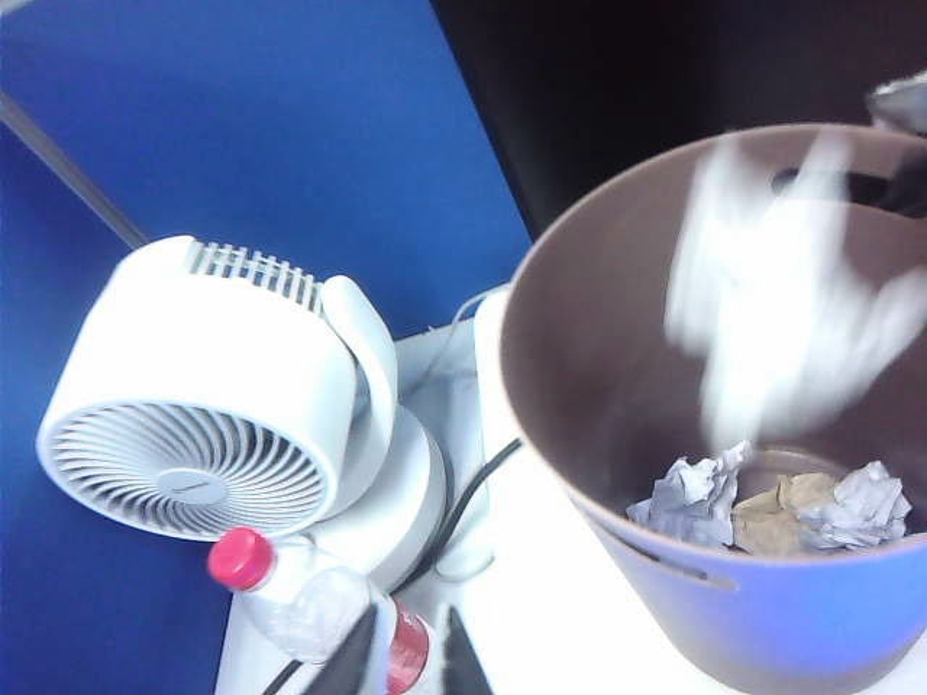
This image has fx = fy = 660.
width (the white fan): 9.3 in.
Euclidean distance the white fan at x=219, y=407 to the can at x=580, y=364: 8.7 in.
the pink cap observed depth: 14.5 in.
